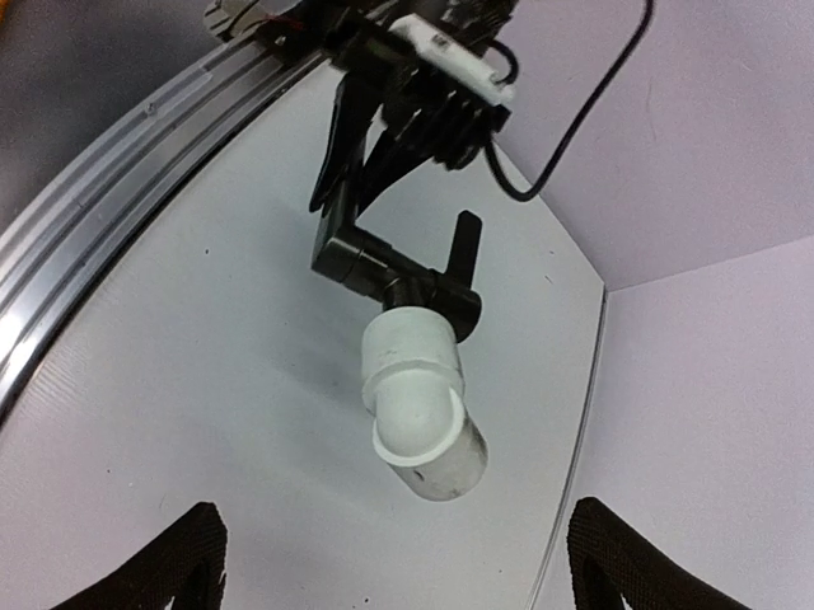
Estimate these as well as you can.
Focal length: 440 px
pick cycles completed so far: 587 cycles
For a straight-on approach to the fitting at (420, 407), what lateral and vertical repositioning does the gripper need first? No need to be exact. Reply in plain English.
Relative to where the gripper currently aims, the fitting at (420, 407) lies 5 mm to the right and 2 mm up.

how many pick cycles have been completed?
587 cycles have been completed so far.

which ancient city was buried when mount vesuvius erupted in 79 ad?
pompeii was buried by the eruption, along with nearby herculaneum.

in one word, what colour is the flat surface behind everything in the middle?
white

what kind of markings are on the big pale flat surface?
a few tiny dark specks

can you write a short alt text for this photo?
a robot gripper holds a black jointed piece with a white elbow-shaped pipe on its end.

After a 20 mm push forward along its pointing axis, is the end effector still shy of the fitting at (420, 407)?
Yes.

